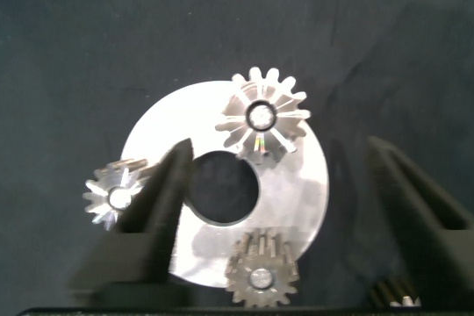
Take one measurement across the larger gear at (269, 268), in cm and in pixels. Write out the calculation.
Actual span ~ 3.9 cm
Edge pixels: (226, 268), (297, 268)
Apparent span = 297 - 226 = 71 px
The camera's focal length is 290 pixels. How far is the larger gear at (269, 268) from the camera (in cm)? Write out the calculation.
Depth = focal length * actual span / apparent span = 290 * 3.9 / 71 = 15.9 cm
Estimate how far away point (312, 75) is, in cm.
17.9
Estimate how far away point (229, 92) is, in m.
0.175
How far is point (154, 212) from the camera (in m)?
0.085
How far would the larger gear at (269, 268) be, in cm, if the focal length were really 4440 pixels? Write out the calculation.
Depth = focal length * actual span / apparent span = 4440 * 3.9 / 71 = 243.9 cm
